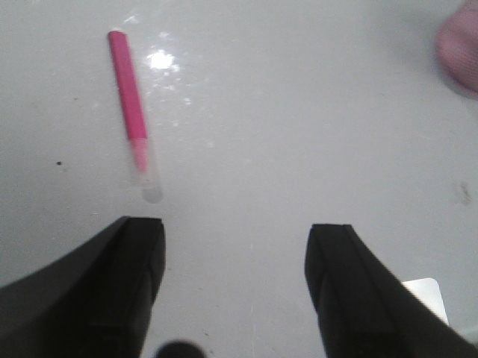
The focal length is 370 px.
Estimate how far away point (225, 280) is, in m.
0.273
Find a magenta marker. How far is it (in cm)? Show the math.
Location: (133, 115)
Edge pixels: (116, 31), (147, 184)
Size in pixels = √((147 − 116)² + (184 − 31)²) = 156 px
Real size ≈ 12.8 cm
Depth = focal length × real size ÷ size in pixels = 370 × 12.8 ÷ 156 = 30.4 cm
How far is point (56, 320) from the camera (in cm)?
6.9
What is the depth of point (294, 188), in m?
0.289
